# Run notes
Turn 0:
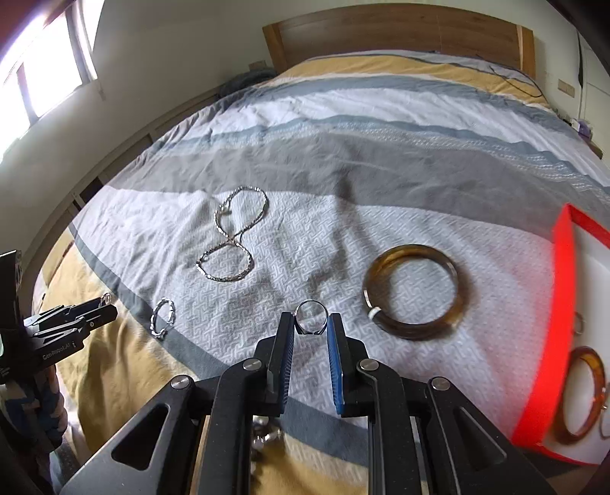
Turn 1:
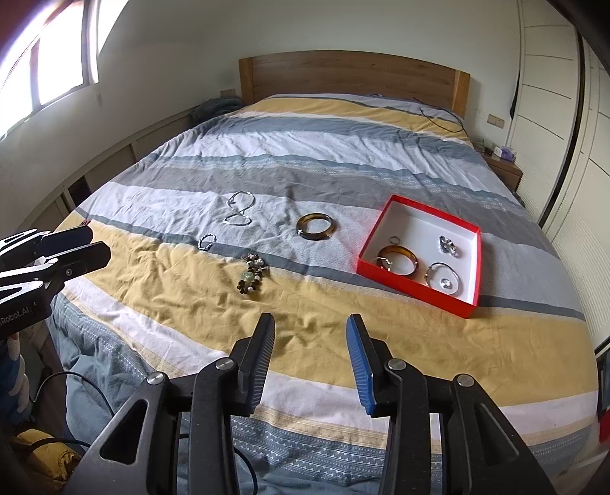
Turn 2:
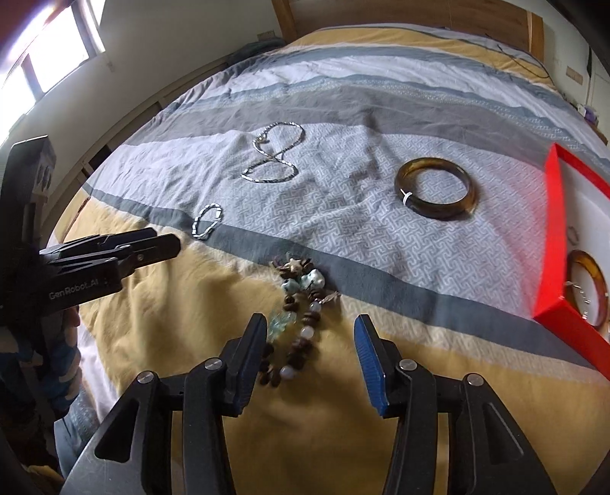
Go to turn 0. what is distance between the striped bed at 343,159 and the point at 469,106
0.459m

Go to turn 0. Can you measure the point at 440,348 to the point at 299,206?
0.181m

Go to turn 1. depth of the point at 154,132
1.341m

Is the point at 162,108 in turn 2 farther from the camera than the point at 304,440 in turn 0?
yes

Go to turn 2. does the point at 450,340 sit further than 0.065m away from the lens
yes

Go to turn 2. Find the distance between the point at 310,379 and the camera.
0.120m

